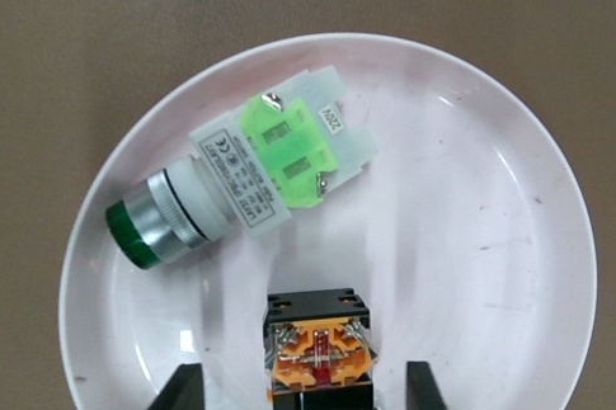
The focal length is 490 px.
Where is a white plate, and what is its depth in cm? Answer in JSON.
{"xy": [461, 234], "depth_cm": 19.0}
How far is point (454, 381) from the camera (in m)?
0.198
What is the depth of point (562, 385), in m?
0.191
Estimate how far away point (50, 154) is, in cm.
16.4
